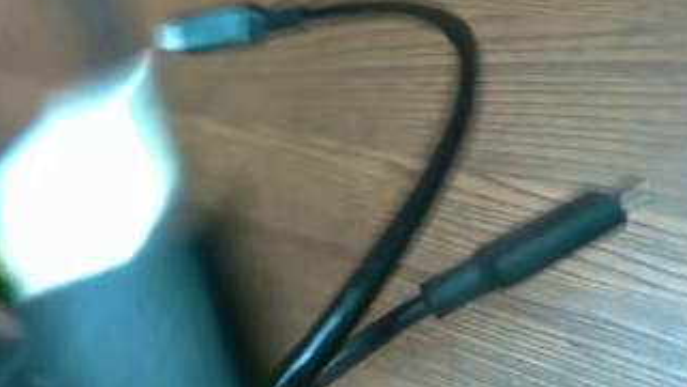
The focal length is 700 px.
Q: is point x=289, y=101 closer than 100 centimeters to the camera
A: yes
Q: is point x=638, y=249 nearer to camera compared to point x=242, y=231
A: yes
Q: Which is the more faraway one, point x=364, y=193 or point x=531, y=383?
A: point x=364, y=193
